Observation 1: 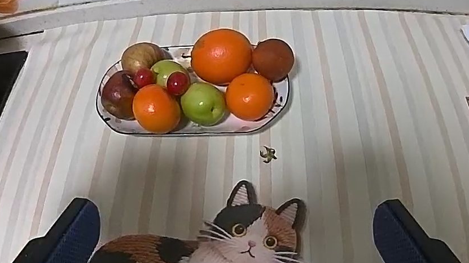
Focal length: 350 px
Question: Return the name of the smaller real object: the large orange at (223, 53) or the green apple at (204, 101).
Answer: green apple

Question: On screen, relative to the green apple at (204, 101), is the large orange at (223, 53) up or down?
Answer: up

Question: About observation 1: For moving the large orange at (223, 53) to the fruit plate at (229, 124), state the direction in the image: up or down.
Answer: down

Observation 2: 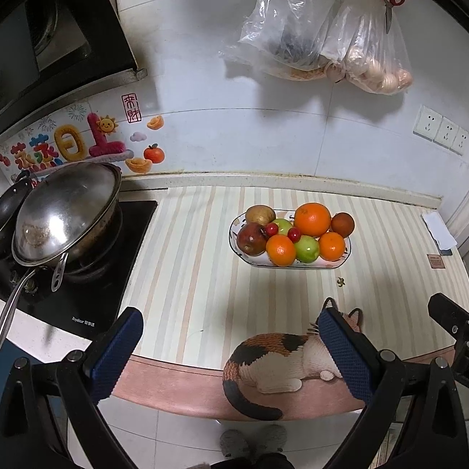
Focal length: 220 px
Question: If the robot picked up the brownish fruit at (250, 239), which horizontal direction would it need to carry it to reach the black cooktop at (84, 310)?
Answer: left

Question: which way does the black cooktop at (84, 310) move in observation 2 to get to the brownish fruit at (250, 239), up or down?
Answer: up

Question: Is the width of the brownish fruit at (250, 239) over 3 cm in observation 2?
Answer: Yep

